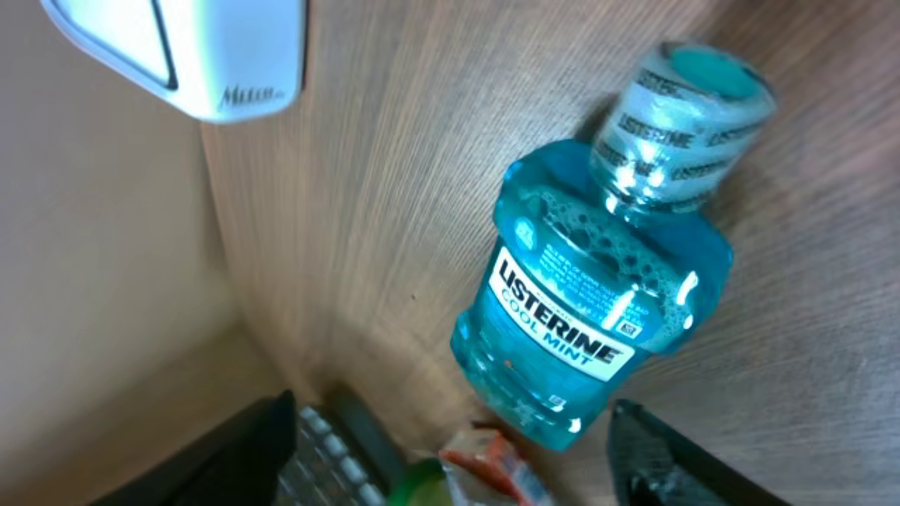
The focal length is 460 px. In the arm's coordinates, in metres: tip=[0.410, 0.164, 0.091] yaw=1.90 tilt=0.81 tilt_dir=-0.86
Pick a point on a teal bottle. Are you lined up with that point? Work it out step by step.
Teal bottle: pixel (611, 262)
Where the gripper would land, going straight down: (600, 275)
Offset right in the image ~ 0.001 m
Offset up in the image ~ 0.004 m
Image right, in the arm's axes = (cos(yaw), sin(yaw)) = (cos(1.90), sin(1.90)) = (-0.323, 0.946)
Image up, in the arm's axes = (-sin(yaw), cos(yaw)) = (-0.946, -0.323)
Move = offset right * image right + offset up * image up = 0.001 * (-0.323, 0.946) + 0.004 * (-0.946, -0.323) = (-0.004, 0.000) m
Goal = tip + move = (0.410, 0.164) + (-0.004, 0.000) = (0.406, 0.164) m
Distance to move = sqrt((-0.004)**2 + 0.000**2) = 0.004 m
Lined up (within 0.02 m)? 0.004 < 0.02, so yes
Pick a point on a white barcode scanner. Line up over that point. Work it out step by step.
White barcode scanner: pixel (207, 51)
Where the gripper would land, going straight down: (600, 275)
Offset right in the image ~ -0.206 m
Offset up in the image ~ 0.022 m
Image right, in the arm's axes = (cos(yaw), sin(yaw)) = (cos(1.90), sin(1.90)) = (-0.323, 0.946)
Image up, in the arm's axes = (-sin(yaw), cos(yaw)) = (-0.946, -0.323)
Move = offset right * image right + offset up * image up = -0.206 * (-0.323, 0.946) + 0.022 * (-0.946, -0.323) = (0.046, -0.202) m
Goal = tip + move = (0.410, 0.164) + (0.046, -0.202) = (0.456, -0.038) m
Distance to move = sqrt(0.046**2 + (-0.202)**2) = 0.207 m
Lined up before the move (within 0.02 m)? 0.207 >= 0.02, so no
